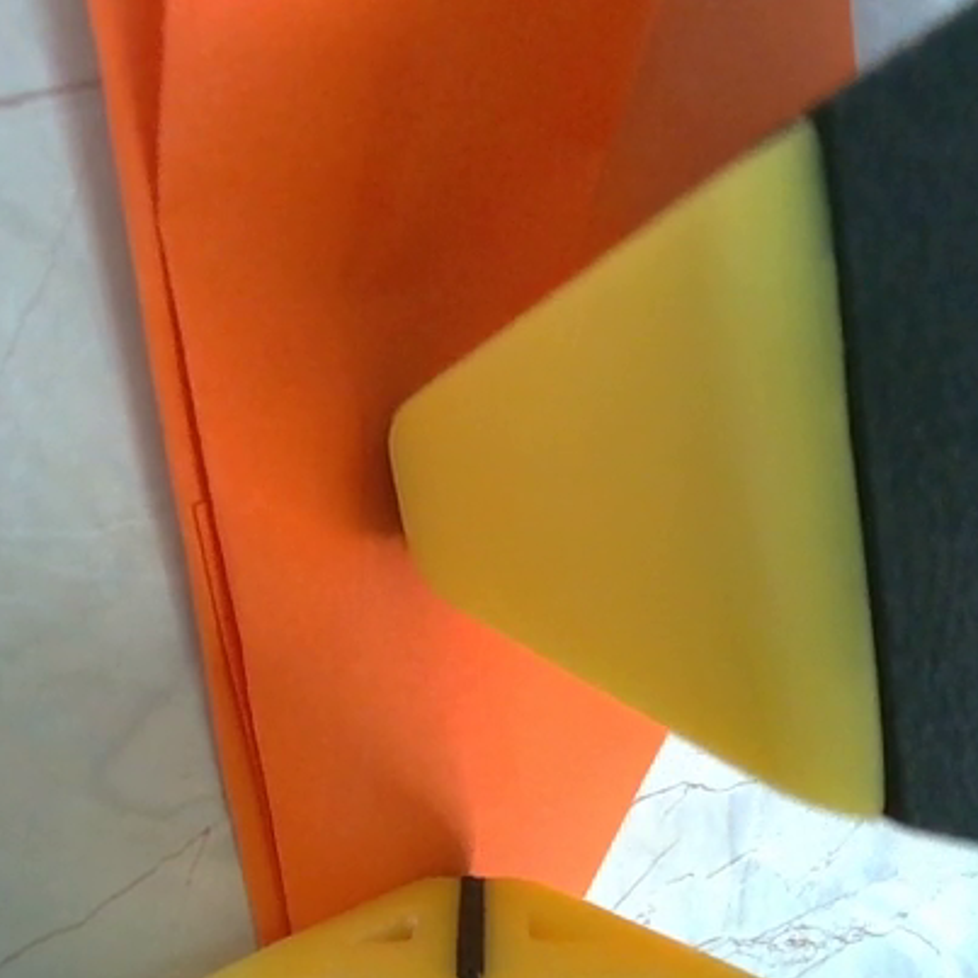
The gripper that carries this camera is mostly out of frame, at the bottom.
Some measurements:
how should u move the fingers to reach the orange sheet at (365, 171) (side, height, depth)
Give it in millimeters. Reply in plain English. From the current fingertip position, the orange sheet is reached by moving 8 millimeters to the left, 68 millimeters up and 11 millimeters forward.
